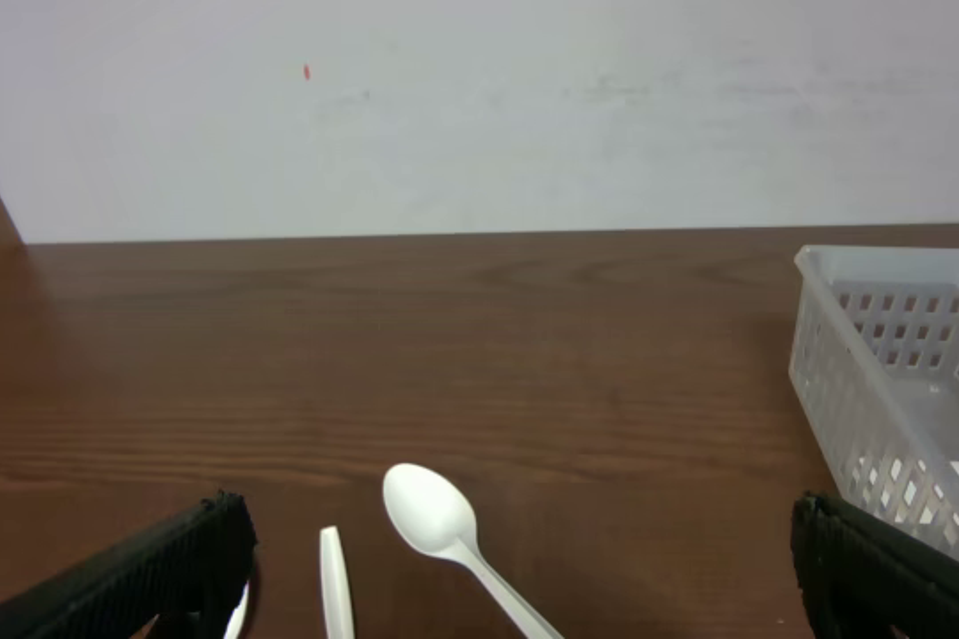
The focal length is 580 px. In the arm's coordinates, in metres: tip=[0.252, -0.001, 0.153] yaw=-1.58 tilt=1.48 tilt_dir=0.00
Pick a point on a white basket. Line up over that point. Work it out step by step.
White basket: pixel (935, 371)
Spot straight below the gripper: below the image
Offset right in the image ~ 0.264 m
Offset up in the image ~ 0.233 m
Image right, in the arm's axes = (cos(yaw), sin(yaw)) = (cos(-1.58), sin(-1.58)) = (-0.009, -1.000)
Image up, in the arm's axes = (-sin(yaw), cos(yaw)) = (1.000, -0.009)
Move = offset right * image right + offset up * image up = 0.264 * (-0.009, -1.000) + 0.233 * (1.000, -0.009) = (0.231, -0.266) m
New position = tip + move = (0.252, -0.001) + (0.231, -0.266) = (0.483, -0.267) m
Distance to move = sqrt(0.231**2 + (-0.266)**2) = 0.352 m
Already lined up (within 0.02 m)? 0.352 >= 0.02, so no
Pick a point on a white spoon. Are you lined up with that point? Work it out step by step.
White spoon: pixel (427, 504)
Spot straight below the gripper: below the image
Offset right in the image ~ -0.049 m
Offset up in the image ~ 0.144 m
Image right, in the arm's axes = (cos(yaw), sin(yaw)) = (cos(-1.58), sin(-1.58)) = (-0.009, -1.000)
Image up, in the arm's axes = (-sin(yaw), cos(yaw)) = (1.000, -0.009)
Move = offset right * image right + offset up * image up = -0.049 * (-0.009, -1.000) + 0.144 * (1.000, -0.009) = (0.144, 0.048) m
New position = tip + move = (0.252, -0.001) + (0.144, 0.048) = (0.396, 0.047) m
Distance to move = sqrt(0.144**2 + 0.048**2) = 0.152 m
Lined up (within 0.02 m)? 0.152 >= 0.02, so no
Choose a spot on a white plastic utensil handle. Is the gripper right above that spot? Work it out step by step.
White plastic utensil handle: pixel (331, 561)
Spot straight below the gripper: below the image
Offset right in the image ~ -0.092 m
Offset up in the image ~ 0.112 m
Image right, in the arm's axes = (cos(yaw), sin(yaw)) = (cos(-1.58), sin(-1.58)) = (-0.009, -1.000)
Image up, in the arm's axes = (-sin(yaw), cos(yaw)) = (1.000, -0.009)
Move = offset right * image right + offset up * image up = -0.092 * (-0.009, -1.000) + 0.112 * (1.000, -0.009) = (0.113, 0.091) m
New position = tip + move = (0.252, -0.001) + (0.113, 0.091) = (0.365, 0.090) m
Distance to move = sqrt(0.113**2 + 0.091**2) = 0.145 m
Lined up (within 0.02 m)? 0.145 >= 0.02, so no
